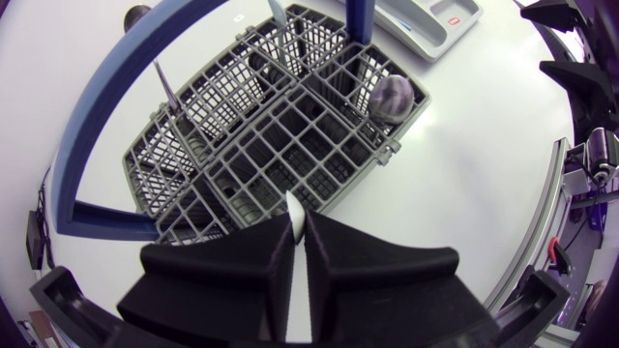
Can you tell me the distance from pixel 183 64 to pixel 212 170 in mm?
288

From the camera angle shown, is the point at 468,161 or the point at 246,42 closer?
the point at 246,42

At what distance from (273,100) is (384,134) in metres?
0.075

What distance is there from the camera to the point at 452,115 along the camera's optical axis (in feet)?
0.810

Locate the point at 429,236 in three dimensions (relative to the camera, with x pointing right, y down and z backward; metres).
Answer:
(0.154, 0.093, -0.216)

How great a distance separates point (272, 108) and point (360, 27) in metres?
0.084

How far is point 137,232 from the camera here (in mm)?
110

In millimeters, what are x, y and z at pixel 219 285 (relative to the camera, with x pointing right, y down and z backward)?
(-17, 26, -37)

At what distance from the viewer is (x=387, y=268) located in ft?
0.123

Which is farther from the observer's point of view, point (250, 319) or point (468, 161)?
point (468, 161)

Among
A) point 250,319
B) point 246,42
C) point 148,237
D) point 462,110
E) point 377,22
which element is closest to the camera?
point 250,319

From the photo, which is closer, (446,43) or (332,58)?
(332,58)

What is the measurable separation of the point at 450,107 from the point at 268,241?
0.304 m

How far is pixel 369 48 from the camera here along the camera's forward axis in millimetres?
144

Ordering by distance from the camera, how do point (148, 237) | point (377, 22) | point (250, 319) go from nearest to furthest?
point (250, 319) < point (148, 237) < point (377, 22)

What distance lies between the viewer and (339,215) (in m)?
0.236

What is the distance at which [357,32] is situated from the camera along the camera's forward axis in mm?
135

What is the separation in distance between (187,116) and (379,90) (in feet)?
0.447

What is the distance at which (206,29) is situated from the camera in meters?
0.333

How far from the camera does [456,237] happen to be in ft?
0.690

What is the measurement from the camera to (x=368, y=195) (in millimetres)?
237

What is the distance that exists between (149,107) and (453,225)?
0.487 m

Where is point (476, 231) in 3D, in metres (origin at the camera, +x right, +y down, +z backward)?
(0.231, 0.097, -0.207)
